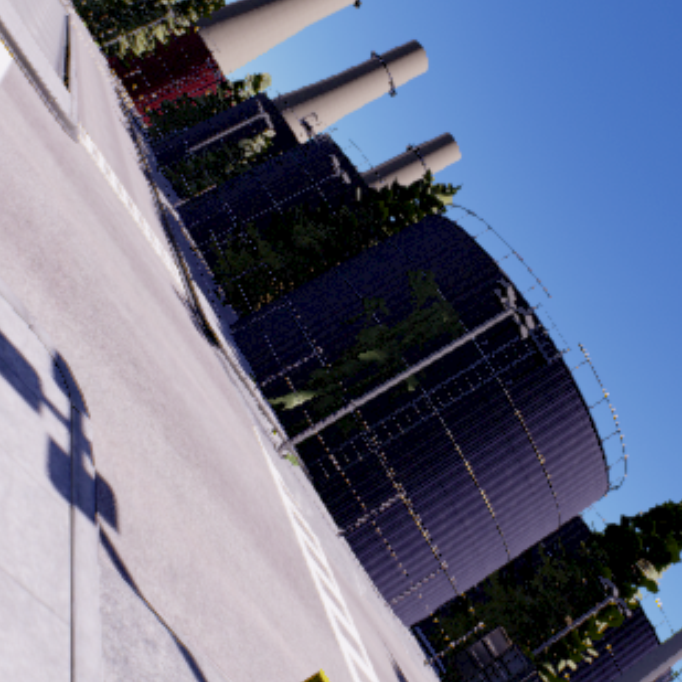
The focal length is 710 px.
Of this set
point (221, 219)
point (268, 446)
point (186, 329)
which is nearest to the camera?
point (186, 329)

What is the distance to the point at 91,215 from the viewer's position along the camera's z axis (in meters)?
17.9

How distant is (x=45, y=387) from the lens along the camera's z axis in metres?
7.61

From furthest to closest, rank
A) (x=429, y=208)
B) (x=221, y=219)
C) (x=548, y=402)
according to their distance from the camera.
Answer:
(x=221, y=219), (x=429, y=208), (x=548, y=402)

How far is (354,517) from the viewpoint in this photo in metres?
30.3

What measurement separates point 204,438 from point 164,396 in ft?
5.46

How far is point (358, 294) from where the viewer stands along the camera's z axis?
33.8 metres

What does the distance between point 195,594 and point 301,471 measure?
20.4m

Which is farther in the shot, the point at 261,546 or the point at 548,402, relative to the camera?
the point at 548,402

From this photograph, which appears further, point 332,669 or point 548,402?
point 548,402

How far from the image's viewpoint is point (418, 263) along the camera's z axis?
33874mm

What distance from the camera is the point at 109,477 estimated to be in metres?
8.70

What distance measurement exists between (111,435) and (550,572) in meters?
35.5

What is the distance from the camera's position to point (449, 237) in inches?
1356

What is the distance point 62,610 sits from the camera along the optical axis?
5397 millimetres

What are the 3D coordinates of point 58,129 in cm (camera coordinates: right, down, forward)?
(-758, -589, 2096)

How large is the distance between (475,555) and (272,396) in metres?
12.0

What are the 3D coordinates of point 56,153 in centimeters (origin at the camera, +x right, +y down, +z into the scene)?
(-665, -454, 1826)

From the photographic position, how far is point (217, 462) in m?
15.1

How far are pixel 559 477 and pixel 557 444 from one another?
189cm

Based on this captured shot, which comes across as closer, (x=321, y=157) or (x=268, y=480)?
(x=268, y=480)

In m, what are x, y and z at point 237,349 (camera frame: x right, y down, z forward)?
(-4.19, 0.35, 31.57)

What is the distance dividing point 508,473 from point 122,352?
22269 mm
